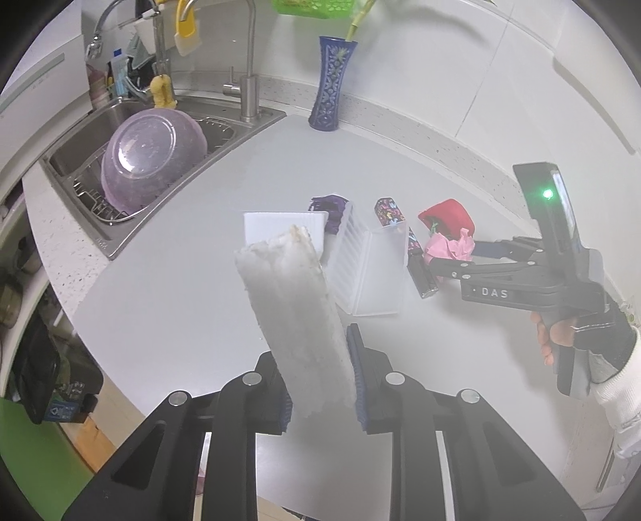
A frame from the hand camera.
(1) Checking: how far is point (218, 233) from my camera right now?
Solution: approximately 24.8 cm
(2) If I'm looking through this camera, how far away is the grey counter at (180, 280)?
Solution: approximately 21.3 cm
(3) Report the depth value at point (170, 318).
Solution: approximately 19.3 cm
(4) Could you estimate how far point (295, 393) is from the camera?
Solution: approximately 7.6 cm
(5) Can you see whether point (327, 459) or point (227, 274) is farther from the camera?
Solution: point (227, 274)
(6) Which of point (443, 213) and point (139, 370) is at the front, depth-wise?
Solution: point (139, 370)
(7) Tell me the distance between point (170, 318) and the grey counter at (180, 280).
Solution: approximately 4.0 cm
